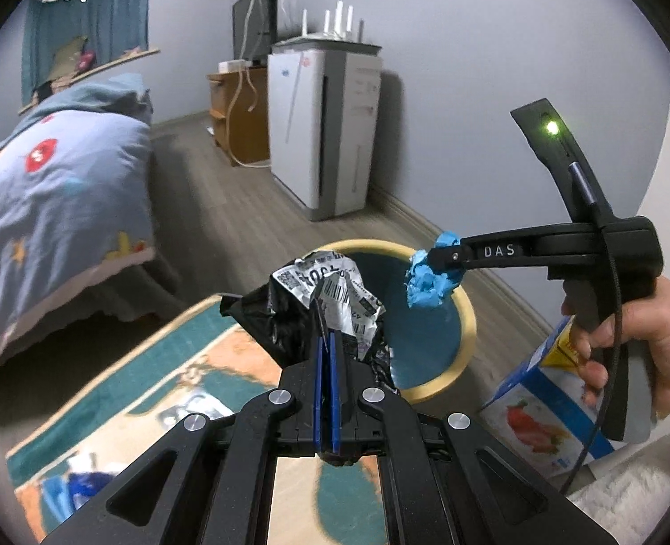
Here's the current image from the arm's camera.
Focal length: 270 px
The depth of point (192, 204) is 39.0 in.
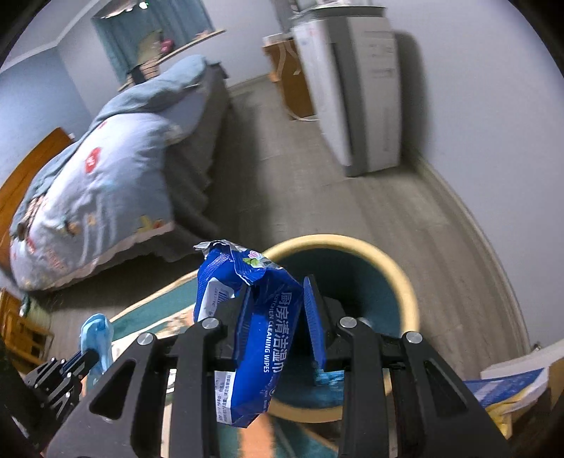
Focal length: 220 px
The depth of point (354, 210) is 26.3 in.
